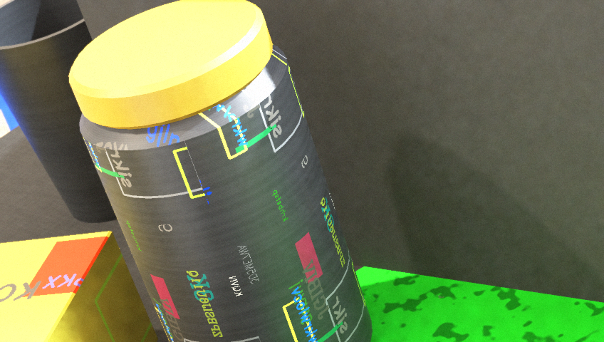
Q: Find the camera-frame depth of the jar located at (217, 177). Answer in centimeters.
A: Around 43.5 cm
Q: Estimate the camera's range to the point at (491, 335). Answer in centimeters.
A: Around 49.5 cm
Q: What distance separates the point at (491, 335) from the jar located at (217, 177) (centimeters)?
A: Around 12.9 cm
